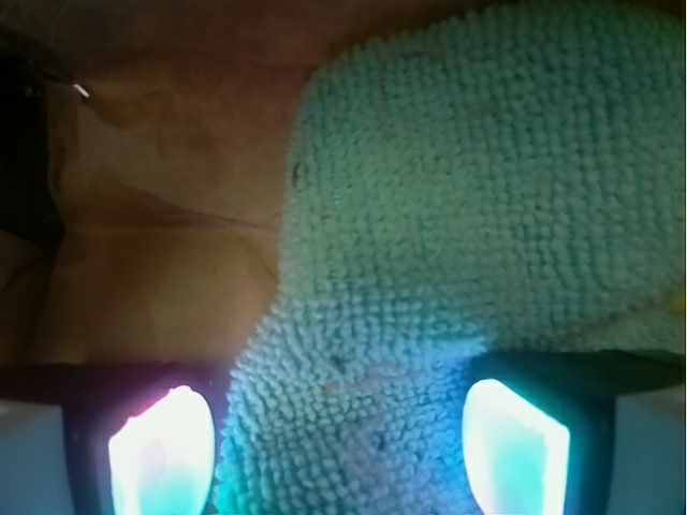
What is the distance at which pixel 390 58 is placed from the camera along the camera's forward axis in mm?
54

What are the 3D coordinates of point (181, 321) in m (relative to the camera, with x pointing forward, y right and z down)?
(0.073, -0.030, 0.012)

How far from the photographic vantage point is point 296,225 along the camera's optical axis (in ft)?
0.190

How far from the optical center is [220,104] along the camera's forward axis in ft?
0.212

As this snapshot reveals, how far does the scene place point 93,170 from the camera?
68 mm

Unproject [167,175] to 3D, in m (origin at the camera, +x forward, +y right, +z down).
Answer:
(0.070, -0.032, -0.017)

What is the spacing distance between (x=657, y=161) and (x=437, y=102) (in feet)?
0.101

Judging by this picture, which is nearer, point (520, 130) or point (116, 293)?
point (520, 130)

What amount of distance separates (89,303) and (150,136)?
0.123ft

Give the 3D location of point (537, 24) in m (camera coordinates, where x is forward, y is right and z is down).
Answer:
(0.046, 0.029, -0.033)

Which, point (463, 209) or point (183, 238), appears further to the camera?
point (183, 238)

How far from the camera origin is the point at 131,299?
0.240 ft

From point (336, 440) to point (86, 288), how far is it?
6.0cm

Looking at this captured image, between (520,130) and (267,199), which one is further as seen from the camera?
(267,199)

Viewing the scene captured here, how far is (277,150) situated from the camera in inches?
2.65

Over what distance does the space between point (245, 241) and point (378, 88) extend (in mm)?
39

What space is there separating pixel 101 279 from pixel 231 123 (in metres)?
0.043

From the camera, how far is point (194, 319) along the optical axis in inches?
2.87

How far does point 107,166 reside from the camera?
0.224 ft

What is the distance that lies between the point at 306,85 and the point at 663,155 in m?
0.054

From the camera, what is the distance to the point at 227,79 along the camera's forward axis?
62 mm
